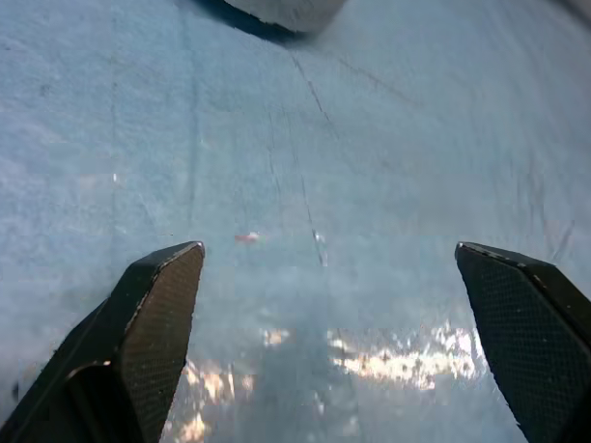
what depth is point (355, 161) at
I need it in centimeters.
The camera is 18.7 cm from point (355, 161).
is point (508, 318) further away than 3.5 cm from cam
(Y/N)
Y.
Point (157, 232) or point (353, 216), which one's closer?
Point (157, 232) is the nearer one.
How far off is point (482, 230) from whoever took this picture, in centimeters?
That's 21.3 cm.
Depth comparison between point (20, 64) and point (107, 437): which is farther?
Point (20, 64) is the more distant one.
